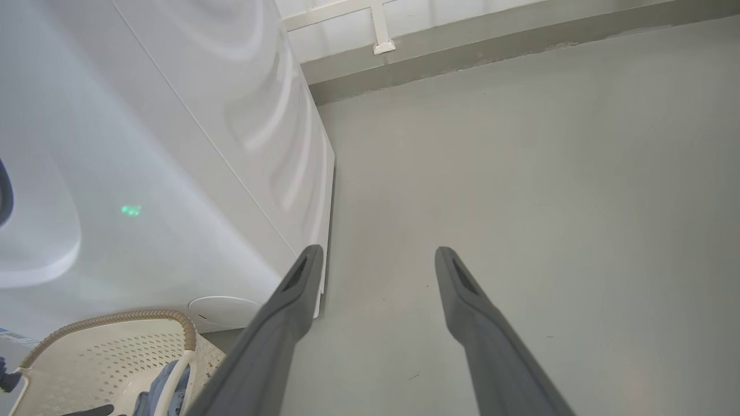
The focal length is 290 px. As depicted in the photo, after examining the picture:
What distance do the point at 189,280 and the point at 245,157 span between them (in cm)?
15.6

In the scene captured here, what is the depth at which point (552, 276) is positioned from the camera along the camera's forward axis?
0.36 meters

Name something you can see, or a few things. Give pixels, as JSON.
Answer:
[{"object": "pale wall", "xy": [521, 14]}]

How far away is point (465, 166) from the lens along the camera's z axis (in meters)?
0.55

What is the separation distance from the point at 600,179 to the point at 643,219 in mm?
89

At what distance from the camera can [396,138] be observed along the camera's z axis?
26.43 inches

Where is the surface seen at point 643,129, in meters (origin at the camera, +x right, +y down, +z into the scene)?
(0.495, -0.137, 0.489)

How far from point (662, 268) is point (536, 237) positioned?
0.14 meters

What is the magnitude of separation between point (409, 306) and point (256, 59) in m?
0.38

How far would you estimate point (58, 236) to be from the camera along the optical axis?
0.28m

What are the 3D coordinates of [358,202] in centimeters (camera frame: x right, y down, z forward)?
(-2.1, -0.5, 55.5)

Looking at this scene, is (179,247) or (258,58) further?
(258,58)

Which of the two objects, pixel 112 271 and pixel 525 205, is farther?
pixel 525 205

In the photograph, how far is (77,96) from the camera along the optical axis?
16.1cm

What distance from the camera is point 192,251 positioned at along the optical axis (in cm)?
27.4

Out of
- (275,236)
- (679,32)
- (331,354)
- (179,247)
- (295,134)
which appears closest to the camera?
(179,247)

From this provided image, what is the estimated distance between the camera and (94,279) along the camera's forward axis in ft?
1.01

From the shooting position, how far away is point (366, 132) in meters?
0.73
